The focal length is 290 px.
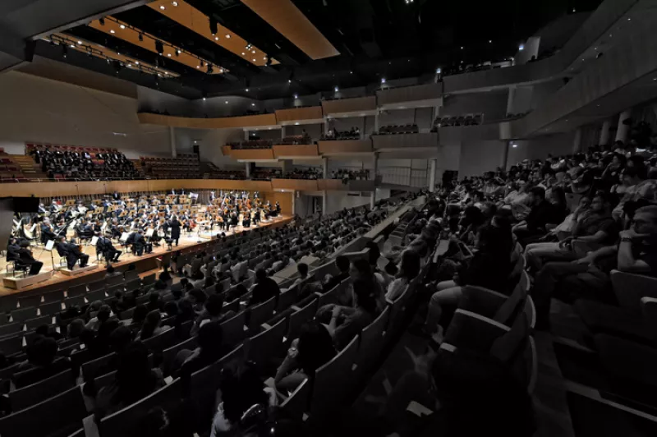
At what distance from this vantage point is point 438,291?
96.3 inches

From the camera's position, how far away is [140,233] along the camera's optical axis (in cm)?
933

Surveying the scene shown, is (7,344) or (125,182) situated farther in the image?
(125,182)

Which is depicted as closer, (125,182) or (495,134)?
(495,134)

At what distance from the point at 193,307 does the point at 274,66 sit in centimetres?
1885

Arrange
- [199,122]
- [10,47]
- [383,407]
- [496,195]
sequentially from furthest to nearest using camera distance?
[199,122] → [496,195] → [10,47] → [383,407]

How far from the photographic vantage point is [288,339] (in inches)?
98.7

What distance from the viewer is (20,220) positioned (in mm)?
9273

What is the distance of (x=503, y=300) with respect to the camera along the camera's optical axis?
1.91 metres

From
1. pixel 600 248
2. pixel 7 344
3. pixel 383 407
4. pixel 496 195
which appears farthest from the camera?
pixel 496 195

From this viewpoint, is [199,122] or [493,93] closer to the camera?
[493,93]

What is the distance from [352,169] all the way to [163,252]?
41.6 ft

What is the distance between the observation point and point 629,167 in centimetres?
313

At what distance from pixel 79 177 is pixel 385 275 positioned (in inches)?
646

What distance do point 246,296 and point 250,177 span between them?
56.6 feet

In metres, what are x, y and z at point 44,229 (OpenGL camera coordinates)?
(-8.18, -0.32, -8.41)

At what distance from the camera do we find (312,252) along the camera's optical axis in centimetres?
594

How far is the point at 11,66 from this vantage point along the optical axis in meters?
5.59

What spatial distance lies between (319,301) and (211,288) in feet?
7.65

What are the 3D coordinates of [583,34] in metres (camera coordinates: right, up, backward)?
(8.02, 5.77, -9.17)

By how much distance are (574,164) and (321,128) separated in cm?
1672

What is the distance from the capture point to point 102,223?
10406 mm

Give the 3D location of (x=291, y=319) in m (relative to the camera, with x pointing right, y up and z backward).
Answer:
(-0.31, -0.87, -2.49)
